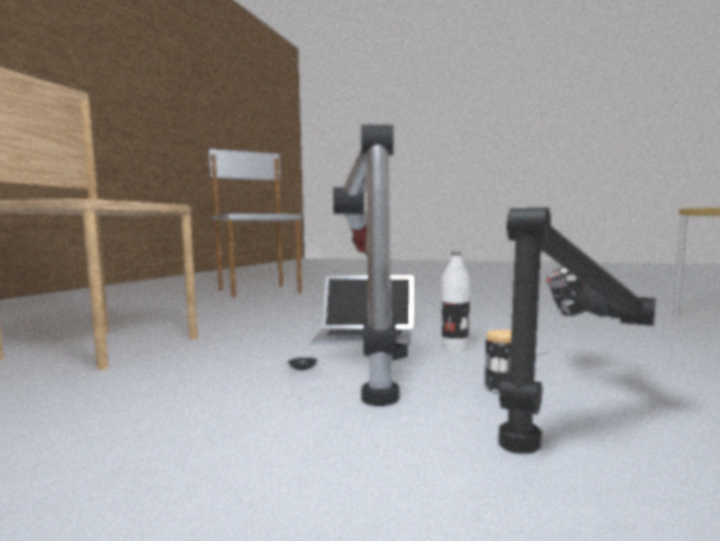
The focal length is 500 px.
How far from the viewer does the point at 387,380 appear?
107.9 cm

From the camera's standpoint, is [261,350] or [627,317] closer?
[627,317]

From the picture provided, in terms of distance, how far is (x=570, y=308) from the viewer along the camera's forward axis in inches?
44.14

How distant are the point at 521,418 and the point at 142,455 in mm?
653

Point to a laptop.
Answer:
[353,309]

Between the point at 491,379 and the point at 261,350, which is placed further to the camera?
the point at 261,350

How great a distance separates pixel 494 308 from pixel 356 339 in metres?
0.935

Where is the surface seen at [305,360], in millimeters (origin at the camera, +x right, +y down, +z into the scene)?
(-154, 255, 1408)

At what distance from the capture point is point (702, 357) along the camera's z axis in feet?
4.505

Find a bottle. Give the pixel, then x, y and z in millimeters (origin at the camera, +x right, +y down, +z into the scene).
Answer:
[455,305], at (294, 106, 1507)

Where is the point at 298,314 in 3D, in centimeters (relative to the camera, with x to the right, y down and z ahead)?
(-27.3, 19.8, 225.9)

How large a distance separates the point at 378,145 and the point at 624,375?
853 millimetres

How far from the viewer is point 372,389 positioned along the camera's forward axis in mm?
1074

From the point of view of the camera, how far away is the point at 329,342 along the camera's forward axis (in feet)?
5.432

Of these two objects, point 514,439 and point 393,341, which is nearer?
point 514,439

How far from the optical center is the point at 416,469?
30.60 inches

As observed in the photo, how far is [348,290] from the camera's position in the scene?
6.314 feet

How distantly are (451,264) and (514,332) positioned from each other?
0.712 metres

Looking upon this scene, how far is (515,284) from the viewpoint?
82.3cm
